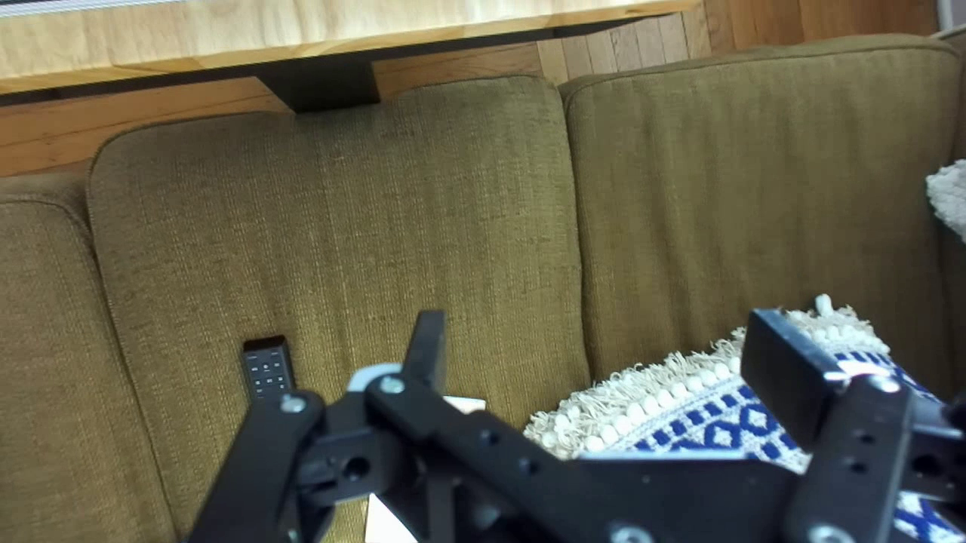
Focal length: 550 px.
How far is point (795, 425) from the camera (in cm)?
13.2
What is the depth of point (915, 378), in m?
0.77
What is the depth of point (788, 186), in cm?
70.5
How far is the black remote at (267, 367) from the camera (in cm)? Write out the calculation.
Real size ≈ 5.1 cm
Opposite edges: (245, 372), (291, 363)
Size in pixels = √((291 - 245)² + (372 - 363)²) = 47 px
Depth = focal length × real size / size in pixels = 550 × 5.1 / 47 = 59.7 cm
